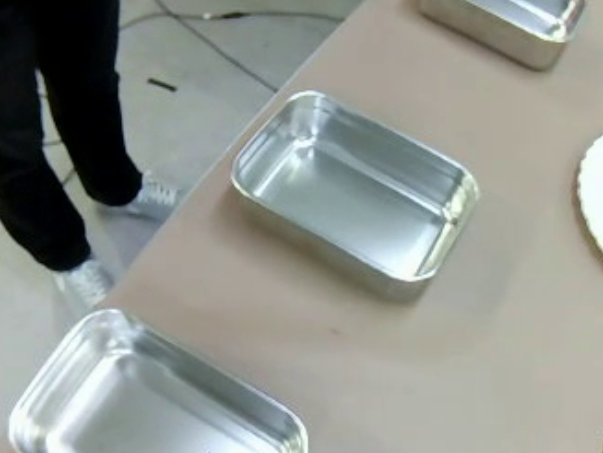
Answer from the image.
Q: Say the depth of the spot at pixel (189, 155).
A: 5.7 feet
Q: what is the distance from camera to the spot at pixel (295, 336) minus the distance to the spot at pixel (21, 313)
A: -3.2 feet
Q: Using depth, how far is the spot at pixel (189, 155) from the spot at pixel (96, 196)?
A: 1.0 feet
